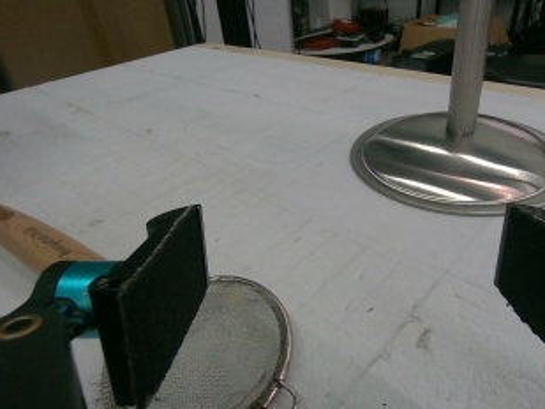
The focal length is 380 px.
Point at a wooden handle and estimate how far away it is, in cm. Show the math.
Location: (37, 244)
Edge pixels: (26, 264), (46, 225)
Size in the image = sqrt((46 - 26)^2 + (264 - 225)^2) = 44 px
Physical size: about 2.2 cm
Depth = focal length * physical size / size in the image = 380 * 2.2 / 44 = 19.0 cm
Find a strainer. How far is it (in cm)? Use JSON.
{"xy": [223, 383], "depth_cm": 14.1}
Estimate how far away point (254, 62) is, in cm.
53.5
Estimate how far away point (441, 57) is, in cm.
165.4
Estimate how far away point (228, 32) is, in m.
1.472
